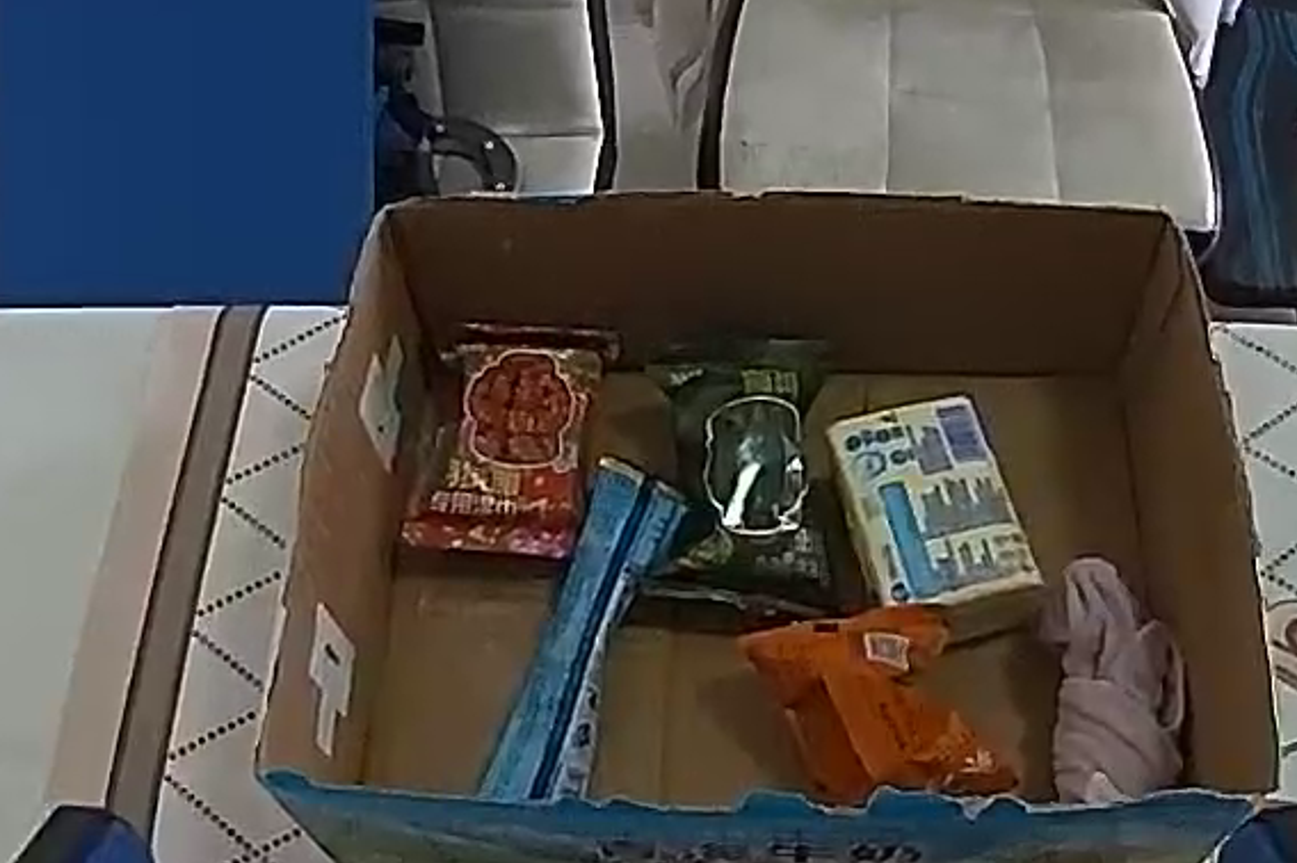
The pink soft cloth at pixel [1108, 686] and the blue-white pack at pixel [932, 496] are 10.0 centimetres apart.
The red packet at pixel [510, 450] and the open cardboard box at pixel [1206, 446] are 27.7 centimetres apart.
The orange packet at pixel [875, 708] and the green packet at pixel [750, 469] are 11.7 centimetres apart.
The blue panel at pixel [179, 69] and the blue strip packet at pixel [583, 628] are 59.4 centimetres apart.
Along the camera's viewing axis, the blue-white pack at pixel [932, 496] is 53.4 centimetres out.
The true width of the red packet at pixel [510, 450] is 5.8 centimetres.
